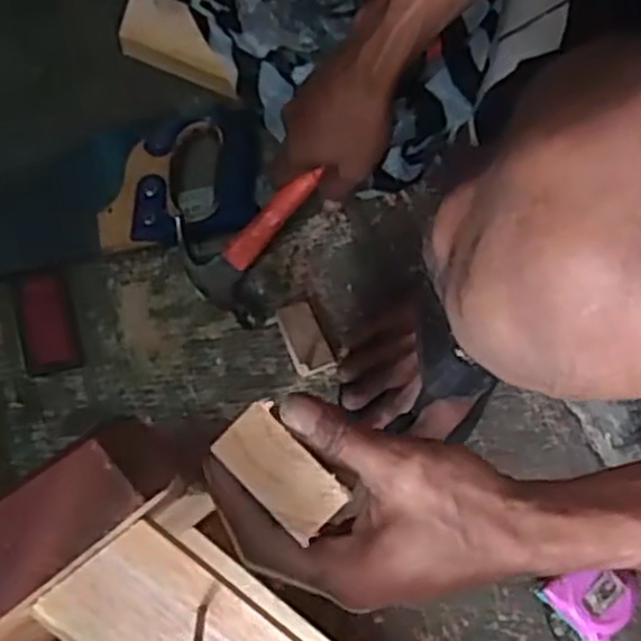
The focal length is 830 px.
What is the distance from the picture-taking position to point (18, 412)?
0.637m

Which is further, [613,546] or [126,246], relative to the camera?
[126,246]

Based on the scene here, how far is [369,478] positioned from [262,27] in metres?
0.437

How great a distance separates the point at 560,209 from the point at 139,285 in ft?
1.609

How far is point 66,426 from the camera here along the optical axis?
0.639 meters

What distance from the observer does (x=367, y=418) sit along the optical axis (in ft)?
2.088

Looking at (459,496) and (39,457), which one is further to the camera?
(39,457)

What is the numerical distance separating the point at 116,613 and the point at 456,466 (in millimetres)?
150

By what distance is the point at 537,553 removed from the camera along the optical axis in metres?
0.359

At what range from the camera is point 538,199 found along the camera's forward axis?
0.776 ft

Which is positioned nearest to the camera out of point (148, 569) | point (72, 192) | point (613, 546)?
point (148, 569)

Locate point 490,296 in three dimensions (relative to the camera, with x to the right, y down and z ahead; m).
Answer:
(0.051, -0.007, 0.253)

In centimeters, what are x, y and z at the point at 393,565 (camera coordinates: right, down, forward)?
(3.1, 10.4, 34.9)

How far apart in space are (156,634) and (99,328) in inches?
15.25

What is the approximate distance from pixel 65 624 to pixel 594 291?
0.745 ft

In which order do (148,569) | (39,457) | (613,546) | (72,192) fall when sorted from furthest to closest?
(72,192), (39,457), (613,546), (148,569)

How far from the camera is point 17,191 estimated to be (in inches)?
27.31

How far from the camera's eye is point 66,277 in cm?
67.2

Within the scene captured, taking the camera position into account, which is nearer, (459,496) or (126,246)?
(459,496)

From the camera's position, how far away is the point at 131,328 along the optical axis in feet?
2.188

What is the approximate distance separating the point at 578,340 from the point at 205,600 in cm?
17.4

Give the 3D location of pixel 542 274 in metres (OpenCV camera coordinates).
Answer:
(0.063, -0.013, 0.238)

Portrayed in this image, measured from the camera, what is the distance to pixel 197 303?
66.8cm
